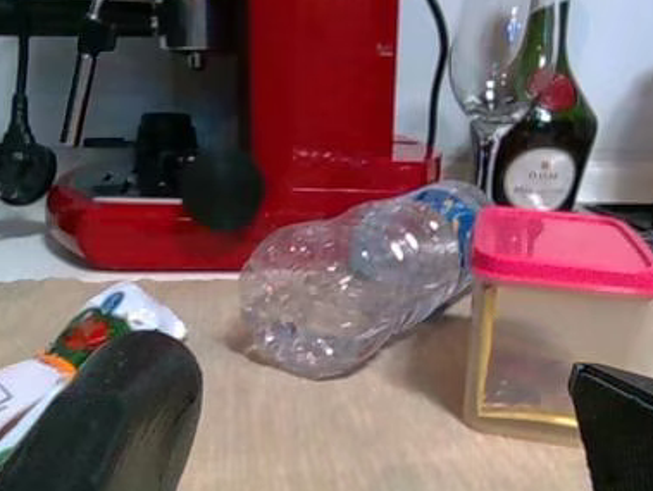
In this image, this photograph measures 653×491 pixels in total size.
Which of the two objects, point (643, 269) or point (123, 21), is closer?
point (643, 269)

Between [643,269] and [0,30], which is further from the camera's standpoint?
[0,30]

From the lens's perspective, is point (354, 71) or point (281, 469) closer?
point (281, 469)

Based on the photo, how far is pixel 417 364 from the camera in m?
0.32

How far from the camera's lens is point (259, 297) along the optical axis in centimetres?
31.6

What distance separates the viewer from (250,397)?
0.929 ft

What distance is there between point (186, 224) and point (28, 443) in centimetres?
38.3

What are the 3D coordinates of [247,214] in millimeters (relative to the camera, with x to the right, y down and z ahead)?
(-49, -19, 433)

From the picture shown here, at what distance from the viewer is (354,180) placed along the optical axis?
0.46 meters

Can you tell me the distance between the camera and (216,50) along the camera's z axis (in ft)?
1.66

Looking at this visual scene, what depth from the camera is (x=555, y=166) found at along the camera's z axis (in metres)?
0.59

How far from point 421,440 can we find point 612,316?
8.1 cm

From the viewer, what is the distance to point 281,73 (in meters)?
0.44

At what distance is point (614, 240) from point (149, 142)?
0.39 metres

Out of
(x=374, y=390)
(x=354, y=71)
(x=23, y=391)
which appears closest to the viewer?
(x=23, y=391)

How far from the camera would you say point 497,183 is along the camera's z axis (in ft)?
1.96

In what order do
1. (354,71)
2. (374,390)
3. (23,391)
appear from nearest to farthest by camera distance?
(23,391), (374,390), (354,71)

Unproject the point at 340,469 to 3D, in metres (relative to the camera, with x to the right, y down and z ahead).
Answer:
(0.005, 0.077, 0.233)

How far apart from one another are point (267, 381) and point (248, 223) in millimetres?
159

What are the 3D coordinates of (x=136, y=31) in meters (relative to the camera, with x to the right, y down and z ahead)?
(-0.135, -0.151, 0.507)

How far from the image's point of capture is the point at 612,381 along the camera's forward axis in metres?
0.09

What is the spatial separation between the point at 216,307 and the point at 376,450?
0.548ft

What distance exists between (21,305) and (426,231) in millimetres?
219
